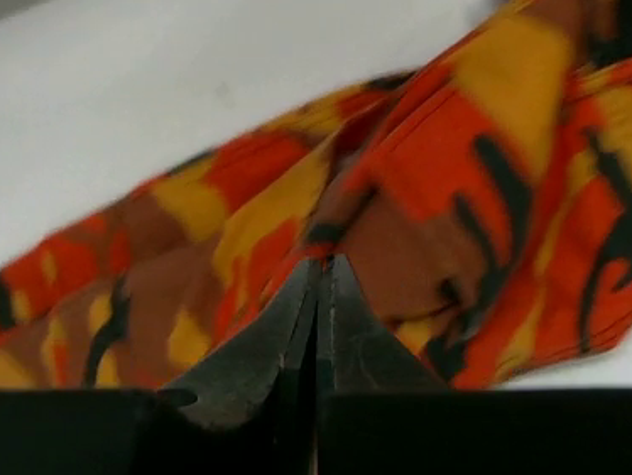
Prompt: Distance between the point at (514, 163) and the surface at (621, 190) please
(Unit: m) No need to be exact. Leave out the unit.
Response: 0.06

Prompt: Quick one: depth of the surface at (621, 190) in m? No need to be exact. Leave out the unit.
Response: 0.29

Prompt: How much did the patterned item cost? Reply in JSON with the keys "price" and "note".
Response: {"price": null, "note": "The photo doesn't show what it cost."}

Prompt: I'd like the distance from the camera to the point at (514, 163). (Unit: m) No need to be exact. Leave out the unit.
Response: 0.27

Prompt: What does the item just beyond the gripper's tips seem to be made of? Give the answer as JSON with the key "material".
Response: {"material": "fabric"}

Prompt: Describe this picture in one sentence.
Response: A dark gripper points at a crumpled piece of orange, yellow, brown and dark green camouflage-patterned cloth lying on a white surface.

